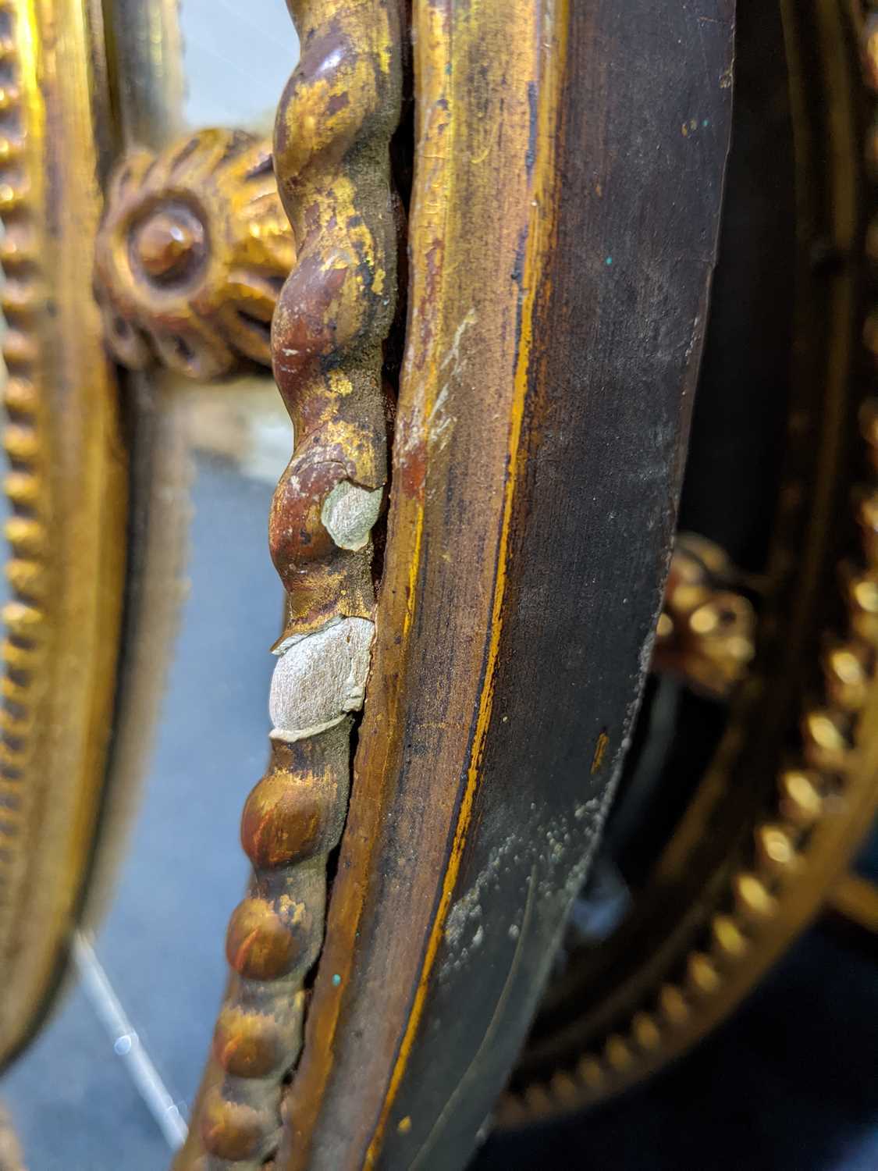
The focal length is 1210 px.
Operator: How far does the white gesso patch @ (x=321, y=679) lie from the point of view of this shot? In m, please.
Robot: Somewhere near 0.137 meters.
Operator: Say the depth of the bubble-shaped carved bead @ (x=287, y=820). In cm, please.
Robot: Approximately 13.8 centimeters.
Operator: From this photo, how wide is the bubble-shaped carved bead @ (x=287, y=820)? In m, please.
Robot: Around 0.011 meters across.
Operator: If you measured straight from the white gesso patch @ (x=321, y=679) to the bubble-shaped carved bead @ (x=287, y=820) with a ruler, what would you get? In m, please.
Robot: It's about 0.017 meters.
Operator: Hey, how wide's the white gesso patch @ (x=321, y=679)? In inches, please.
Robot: About 0.4 inches across.
